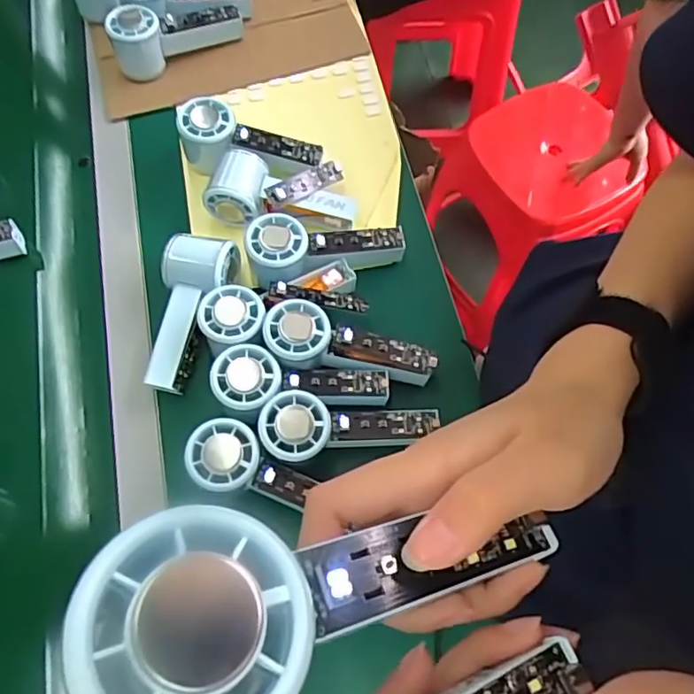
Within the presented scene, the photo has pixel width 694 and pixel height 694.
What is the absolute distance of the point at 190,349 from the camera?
1.769ft

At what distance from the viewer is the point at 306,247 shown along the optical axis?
1.795ft

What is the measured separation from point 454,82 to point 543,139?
0.673 metres

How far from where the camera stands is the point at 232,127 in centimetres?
59.1

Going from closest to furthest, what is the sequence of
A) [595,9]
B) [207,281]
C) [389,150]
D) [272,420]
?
[272,420], [207,281], [389,150], [595,9]

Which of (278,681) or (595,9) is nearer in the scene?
(278,681)

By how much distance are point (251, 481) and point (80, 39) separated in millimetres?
619

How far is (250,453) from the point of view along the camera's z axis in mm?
472

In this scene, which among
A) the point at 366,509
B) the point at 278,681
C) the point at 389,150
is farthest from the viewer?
the point at 389,150

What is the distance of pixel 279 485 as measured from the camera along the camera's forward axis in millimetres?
474

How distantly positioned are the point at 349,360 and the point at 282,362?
0.198ft

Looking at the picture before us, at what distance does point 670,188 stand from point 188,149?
47.6 cm

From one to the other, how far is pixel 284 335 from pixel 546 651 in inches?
13.85

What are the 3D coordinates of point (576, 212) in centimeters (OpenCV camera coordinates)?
(38.1, -22.3, 97.5)

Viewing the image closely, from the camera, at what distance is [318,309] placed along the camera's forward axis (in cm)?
51.8

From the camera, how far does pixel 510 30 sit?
116.2 centimetres

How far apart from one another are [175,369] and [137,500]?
0.118 m

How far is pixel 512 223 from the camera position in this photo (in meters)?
1.142

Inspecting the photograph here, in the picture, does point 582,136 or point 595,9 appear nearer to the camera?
point 582,136

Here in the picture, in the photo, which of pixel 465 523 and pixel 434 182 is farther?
pixel 434 182

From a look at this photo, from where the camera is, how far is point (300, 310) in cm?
51.3

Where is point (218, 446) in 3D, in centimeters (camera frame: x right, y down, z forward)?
(-10.3, 8.0, 47.0)

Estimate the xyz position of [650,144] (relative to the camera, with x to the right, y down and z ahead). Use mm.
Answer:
(454, -303, 879)
